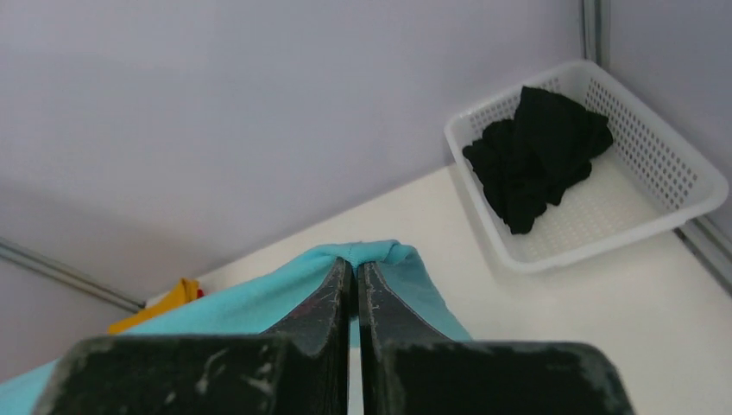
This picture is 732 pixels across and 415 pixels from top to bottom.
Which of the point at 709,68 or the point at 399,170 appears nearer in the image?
the point at 709,68

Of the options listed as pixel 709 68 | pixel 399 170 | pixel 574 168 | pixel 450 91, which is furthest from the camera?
pixel 399 170

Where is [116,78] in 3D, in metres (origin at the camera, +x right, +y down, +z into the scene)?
(-0.391, -0.206, 0.578)

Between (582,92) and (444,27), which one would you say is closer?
(444,27)

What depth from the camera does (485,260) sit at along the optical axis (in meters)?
0.612

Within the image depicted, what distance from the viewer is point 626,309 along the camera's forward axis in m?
0.481

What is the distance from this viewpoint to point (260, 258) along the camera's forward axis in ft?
2.889

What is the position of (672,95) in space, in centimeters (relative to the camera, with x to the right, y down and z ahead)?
(41.3, -15.4, 49.7)

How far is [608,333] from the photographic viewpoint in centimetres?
47.5

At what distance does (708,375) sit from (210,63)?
0.766 m

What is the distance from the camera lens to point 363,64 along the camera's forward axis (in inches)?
24.11

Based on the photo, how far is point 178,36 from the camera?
1.787 ft

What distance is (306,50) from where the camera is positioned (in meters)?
0.585

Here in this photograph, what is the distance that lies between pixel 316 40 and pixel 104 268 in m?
0.769

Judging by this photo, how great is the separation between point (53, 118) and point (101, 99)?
0.307ft

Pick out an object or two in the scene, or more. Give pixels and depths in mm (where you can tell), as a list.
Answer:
- white mesh basket [656, 163]
- black t-shirt [536, 156]: 536 mm

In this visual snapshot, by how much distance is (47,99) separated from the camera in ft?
1.928

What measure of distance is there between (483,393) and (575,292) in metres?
0.575
